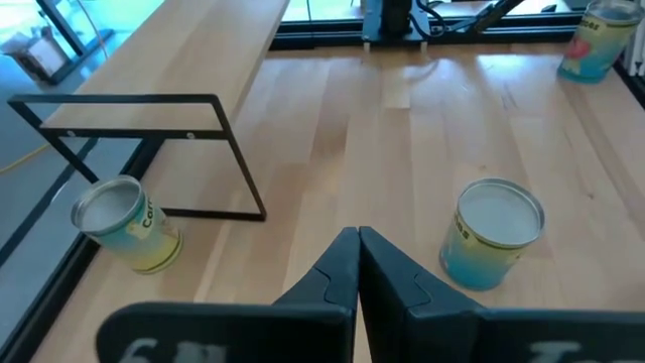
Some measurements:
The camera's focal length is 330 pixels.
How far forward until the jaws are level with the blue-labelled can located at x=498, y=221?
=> 5.8 inches
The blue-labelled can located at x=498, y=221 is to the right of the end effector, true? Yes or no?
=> yes
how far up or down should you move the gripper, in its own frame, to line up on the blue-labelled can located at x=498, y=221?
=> 2.6 inches down
